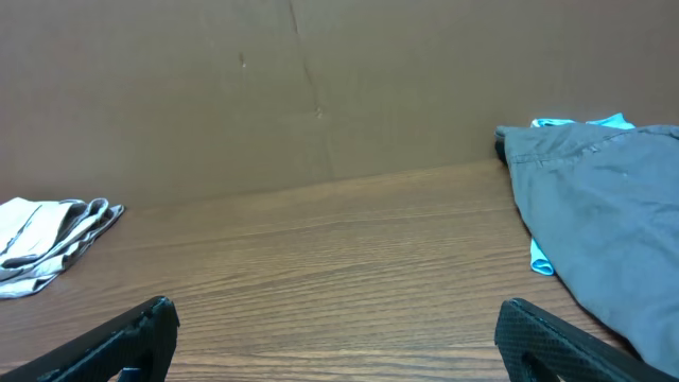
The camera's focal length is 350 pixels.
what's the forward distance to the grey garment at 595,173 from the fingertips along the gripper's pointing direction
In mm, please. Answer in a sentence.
For the fingertips to be even with the grey garment at 595,173, the arm must advance 302 mm.
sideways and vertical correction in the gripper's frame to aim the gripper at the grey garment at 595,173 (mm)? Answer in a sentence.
To center the grey garment at 595,173 on the tool axis, the gripper moves 302 mm right and 77 mm down.
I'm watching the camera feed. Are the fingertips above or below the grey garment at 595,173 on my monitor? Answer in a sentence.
The fingertips appear below the grey garment at 595,173 in the picture.
